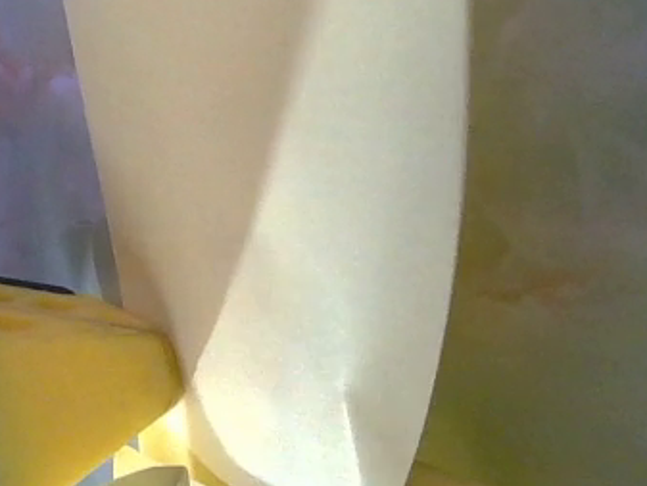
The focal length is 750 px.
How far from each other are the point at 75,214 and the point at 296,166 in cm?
7.9

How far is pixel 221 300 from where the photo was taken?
127 mm

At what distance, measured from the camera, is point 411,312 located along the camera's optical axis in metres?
0.099

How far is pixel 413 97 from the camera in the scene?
9.0 cm

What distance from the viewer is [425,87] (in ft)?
0.292

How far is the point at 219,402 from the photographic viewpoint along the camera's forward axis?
0.134 meters

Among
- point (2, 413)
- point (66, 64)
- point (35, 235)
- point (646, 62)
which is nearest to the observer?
point (646, 62)

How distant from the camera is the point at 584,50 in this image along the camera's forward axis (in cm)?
7.5

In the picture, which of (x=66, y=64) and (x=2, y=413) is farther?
(x=66, y=64)

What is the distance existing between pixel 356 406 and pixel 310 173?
34 mm

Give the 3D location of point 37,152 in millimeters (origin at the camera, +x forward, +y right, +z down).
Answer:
(172, -68, -21)

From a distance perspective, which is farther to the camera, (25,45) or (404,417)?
(25,45)

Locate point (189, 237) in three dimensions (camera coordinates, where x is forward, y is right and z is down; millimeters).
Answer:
(129, -24, -1)

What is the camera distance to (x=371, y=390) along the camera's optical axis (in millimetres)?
106

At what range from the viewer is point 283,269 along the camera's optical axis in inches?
4.43

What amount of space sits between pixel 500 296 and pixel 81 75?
97 millimetres

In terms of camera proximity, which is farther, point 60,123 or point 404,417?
point 60,123

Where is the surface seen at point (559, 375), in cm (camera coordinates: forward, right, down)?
(8.7, 2.6, 1.5)

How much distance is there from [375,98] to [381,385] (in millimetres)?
39

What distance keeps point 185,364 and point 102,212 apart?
1.54 inches

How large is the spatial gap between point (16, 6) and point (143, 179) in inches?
2.41

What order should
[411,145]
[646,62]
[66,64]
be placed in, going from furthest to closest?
[66,64]
[411,145]
[646,62]

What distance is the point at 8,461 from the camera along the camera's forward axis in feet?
0.393
